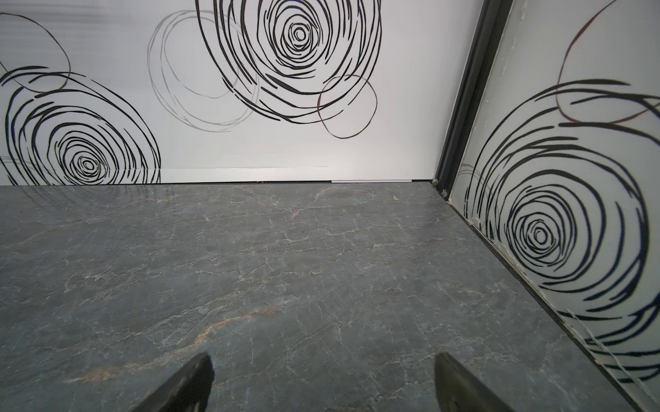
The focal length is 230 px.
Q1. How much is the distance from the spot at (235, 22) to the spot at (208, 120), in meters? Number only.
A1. 0.173

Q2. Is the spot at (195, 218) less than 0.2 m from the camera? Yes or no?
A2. no

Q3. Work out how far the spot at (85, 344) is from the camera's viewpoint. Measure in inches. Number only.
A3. 8.1

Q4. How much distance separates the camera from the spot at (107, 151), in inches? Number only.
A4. 19.1

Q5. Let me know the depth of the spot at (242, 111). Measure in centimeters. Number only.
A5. 46.8

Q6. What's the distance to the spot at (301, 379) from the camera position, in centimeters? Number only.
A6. 18.6

